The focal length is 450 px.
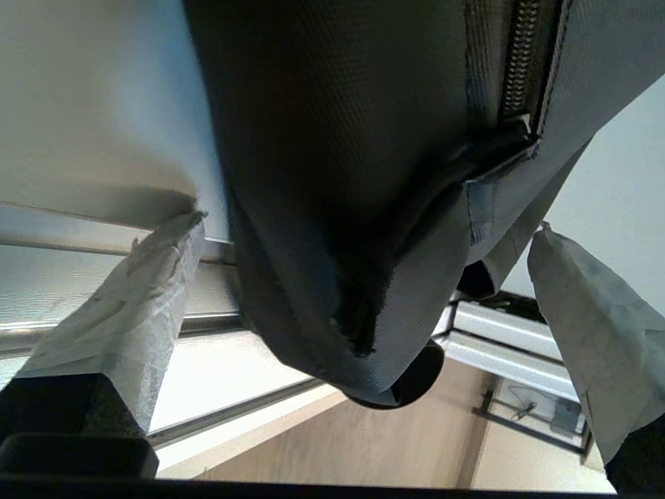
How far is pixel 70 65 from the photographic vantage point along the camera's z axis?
11.8 cm

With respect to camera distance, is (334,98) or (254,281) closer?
(334,98)

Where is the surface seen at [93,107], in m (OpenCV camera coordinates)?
(-0.067, -0.040, 0.126)

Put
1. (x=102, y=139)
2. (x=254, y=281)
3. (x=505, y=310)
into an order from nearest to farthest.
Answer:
(x=102, y=139) → (x=254, y=281) → (x=505, y=310)

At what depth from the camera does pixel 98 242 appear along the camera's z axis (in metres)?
0.140

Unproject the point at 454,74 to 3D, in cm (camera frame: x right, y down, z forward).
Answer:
(2.9, -4.2, 10.9)

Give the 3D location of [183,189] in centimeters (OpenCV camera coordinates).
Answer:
(-5.4, -2.2, 16.2)

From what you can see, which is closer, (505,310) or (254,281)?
(254,281)

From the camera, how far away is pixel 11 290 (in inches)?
4.74

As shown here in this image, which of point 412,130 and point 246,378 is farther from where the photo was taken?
point 246,378

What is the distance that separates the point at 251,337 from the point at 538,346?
1.449 feet

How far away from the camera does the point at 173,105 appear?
148 millimetres

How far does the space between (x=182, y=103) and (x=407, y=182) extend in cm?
8.3

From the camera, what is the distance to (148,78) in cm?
13.8

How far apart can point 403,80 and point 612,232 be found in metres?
0.544

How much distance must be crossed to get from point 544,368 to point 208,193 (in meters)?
0.502

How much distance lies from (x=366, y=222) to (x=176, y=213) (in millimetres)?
78

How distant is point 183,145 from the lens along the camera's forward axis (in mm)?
157

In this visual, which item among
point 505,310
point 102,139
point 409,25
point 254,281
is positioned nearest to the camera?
point 409,25

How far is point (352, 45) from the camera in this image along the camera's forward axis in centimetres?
9.3

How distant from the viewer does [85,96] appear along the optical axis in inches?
4.85

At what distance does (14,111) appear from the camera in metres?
0.109
